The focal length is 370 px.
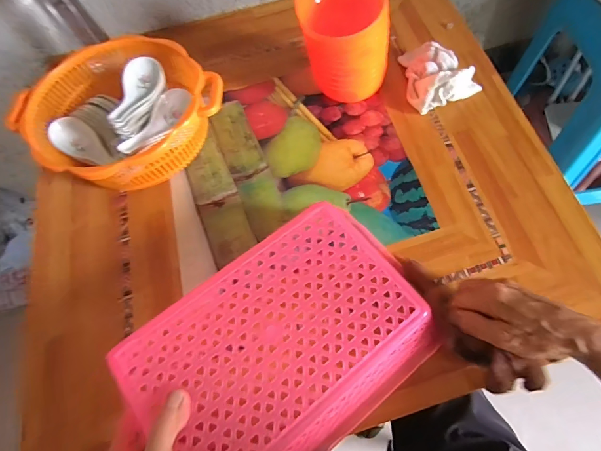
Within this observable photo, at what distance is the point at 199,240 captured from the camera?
1.593 feet

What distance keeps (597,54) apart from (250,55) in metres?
0.61

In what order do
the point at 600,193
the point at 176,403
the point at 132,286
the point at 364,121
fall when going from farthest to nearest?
the point at 600,193
the point at 364,121
the point at 132,286
the point at 176,403

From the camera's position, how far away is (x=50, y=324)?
0.46 metres

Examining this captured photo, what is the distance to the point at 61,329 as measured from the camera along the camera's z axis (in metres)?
0.46

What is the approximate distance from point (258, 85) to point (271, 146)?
11.5 cm

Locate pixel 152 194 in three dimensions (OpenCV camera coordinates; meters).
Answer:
(-0.194, -0.041, 0.528)

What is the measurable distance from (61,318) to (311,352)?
31.3 centimetres

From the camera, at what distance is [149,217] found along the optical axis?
0.51m

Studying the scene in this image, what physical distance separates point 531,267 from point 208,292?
1.160ft

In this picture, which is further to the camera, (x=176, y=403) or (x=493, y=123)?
(x=493, y=123)

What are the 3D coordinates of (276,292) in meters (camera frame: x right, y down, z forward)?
(-0.020, 0.064, 0.355)

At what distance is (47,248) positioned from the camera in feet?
1.68

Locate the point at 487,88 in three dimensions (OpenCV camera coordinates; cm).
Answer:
(27.1, -19.7, 50.6)

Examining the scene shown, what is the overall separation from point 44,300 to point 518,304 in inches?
19.98

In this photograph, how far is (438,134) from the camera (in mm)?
495

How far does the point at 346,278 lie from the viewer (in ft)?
1.15

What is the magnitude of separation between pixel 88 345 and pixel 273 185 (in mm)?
284

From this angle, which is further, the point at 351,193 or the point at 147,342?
the point at 351,193

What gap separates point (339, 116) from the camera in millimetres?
535

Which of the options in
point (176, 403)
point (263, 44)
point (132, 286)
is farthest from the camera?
point (263, 44)

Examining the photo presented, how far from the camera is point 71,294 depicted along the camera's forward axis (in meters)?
0.48

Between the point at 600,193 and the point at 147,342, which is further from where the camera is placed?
the point at 600,193
